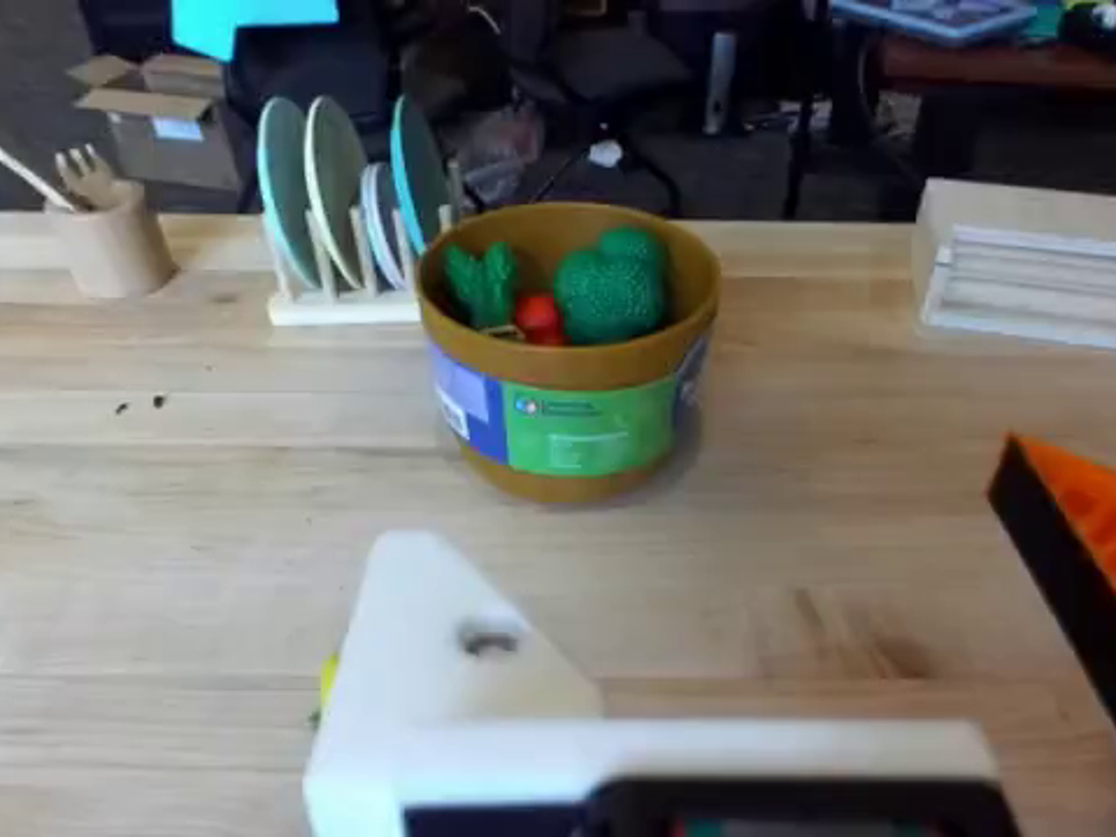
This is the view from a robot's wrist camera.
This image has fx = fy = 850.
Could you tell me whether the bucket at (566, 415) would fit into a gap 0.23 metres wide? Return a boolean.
True

